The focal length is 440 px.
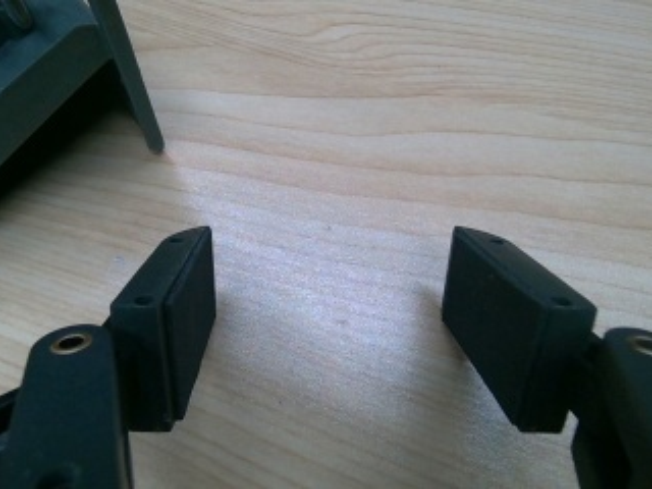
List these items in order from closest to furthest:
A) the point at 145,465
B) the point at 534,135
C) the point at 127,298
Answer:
the point at 127,298
the point at 145,465
the point at 534,135

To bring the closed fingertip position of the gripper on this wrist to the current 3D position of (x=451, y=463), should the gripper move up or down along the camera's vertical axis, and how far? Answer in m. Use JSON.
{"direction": "down", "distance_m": 0.036}

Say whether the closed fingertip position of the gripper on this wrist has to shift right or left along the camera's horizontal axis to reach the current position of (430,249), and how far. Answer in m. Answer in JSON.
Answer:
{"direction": "right", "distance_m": 0.026}

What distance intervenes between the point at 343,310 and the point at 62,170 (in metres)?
0.09

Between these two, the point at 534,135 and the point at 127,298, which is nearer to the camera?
the point at 127,298

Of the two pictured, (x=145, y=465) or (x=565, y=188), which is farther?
(x=565, y=188)

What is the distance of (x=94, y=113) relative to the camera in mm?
133

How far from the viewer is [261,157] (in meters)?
0.13

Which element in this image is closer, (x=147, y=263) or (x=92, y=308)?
(x=147, y=263)

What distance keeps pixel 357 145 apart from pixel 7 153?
9.2cm

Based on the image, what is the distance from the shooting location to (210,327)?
0.10 meters

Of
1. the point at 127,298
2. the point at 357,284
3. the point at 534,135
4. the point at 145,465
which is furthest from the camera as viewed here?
the point at 534,135

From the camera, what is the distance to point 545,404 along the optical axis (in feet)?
0.24

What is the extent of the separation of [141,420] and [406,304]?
6.5cm

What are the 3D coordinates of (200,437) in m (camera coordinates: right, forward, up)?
(-0.026, 0.090, -0.040)

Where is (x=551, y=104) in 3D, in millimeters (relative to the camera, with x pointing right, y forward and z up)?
(71, 146, 44)

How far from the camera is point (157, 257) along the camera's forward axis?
0.08m

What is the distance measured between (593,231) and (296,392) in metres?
0.09

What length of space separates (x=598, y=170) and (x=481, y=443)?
0.09m

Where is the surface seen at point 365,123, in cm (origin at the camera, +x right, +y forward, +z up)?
(1.2, 13.7, 3.7)

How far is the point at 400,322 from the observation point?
0.11 m

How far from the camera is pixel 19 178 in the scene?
0.12 m

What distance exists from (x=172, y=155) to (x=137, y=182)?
13 mm

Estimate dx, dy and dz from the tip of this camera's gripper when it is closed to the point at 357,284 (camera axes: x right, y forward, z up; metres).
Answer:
(0.007, -0.002, -0.001)

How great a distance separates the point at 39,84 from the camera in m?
0.09

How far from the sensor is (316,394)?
97 mm

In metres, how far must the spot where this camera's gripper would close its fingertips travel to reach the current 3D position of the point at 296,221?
0.02
